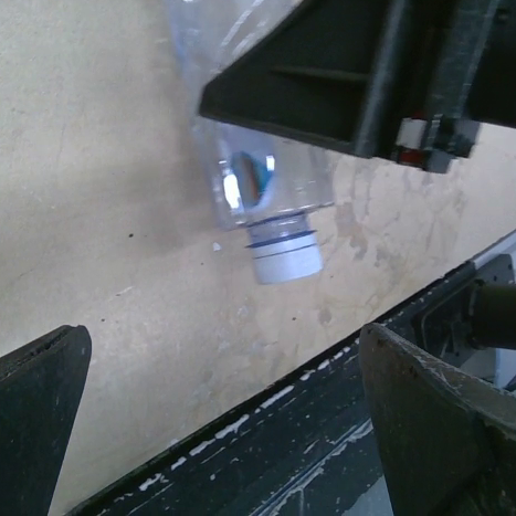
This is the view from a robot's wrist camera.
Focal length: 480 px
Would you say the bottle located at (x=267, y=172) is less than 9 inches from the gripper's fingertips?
Yes.

